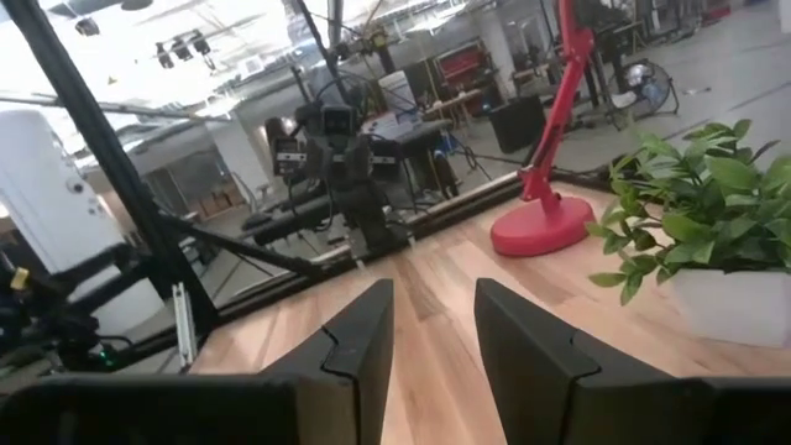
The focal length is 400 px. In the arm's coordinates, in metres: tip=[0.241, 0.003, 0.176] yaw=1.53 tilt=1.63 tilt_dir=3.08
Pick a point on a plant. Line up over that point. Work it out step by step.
Plant: at (723, 221)
Where the gripper would land: below the picture
Error right in the picture ≈ 0.170 m
Error up in the picture ≈ 0.134 m
Picture right, in the arm's axes = (cos(yaw), sin(yaw)) = (cos(1.53), sin(1.53)) = (0.041, 0.999)
Picture up, in the arm's axes = (-sin(yaw), cos(yaw)) = (-0.999, 0.041)
Move = error right × picture right + error up × picture up = 0.170 × (0.041, 0.999) + 0.134 × (-0.999, 0.041) = (-0.127, 0.175) m
New position = tip + move = (0.241, 0.003) + (-0.127, 0.175) = (0.114, 0.178) m
Length of the move = √((-0.127)² + 0.175²) = 0.216 m
Lined up already (within 0.02 m)? 0.216 ≥ 0.02, so no
